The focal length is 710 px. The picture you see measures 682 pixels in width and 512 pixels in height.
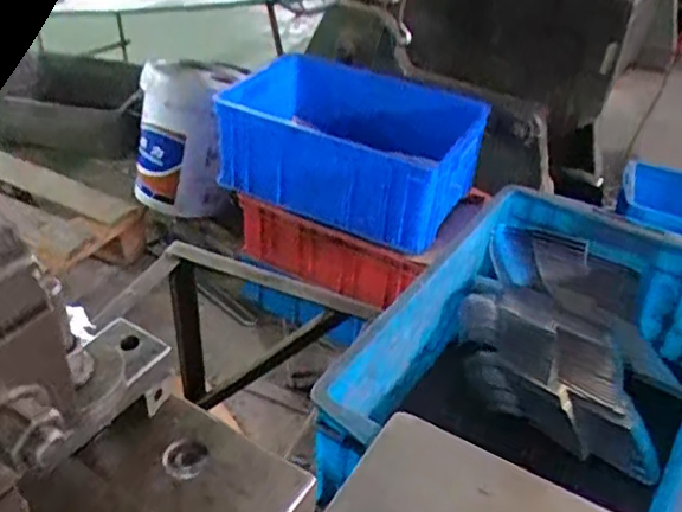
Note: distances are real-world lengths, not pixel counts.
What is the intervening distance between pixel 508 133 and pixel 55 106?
143.9 cm

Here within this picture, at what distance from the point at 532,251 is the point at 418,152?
774 millimetres

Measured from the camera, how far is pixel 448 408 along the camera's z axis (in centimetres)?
80.9

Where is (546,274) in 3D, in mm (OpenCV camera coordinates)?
(248, 22, 860)

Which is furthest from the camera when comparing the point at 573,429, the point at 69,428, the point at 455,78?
the point at 455,78

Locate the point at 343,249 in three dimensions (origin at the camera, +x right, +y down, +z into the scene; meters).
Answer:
(0.006, -0.013, 1.454)

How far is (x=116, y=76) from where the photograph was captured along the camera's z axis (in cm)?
212.8

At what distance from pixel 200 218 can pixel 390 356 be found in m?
1.25

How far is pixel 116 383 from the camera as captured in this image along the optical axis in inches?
17.75

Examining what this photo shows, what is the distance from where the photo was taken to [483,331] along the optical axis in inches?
31.47

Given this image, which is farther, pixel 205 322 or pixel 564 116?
pixel 564 116

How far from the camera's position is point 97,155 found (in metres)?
2.23

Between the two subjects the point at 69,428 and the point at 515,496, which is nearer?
the point at 69,428

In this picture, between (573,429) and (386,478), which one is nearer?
(386,478)

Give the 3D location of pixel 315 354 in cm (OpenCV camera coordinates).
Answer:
(-5.8, 22.4, 161.7)

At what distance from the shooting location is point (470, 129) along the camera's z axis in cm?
152.3

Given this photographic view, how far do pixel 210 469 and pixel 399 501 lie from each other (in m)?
0.15

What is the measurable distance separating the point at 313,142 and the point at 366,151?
5.15 inches

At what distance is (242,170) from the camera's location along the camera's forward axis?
1544 millimetres

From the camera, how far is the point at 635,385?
0.78 meters

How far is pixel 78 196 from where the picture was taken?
182.2 cm

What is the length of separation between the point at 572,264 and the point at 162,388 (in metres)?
0.54

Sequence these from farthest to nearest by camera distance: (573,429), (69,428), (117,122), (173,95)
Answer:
(117,122)
(173,95)
(573,429)
(69,428)
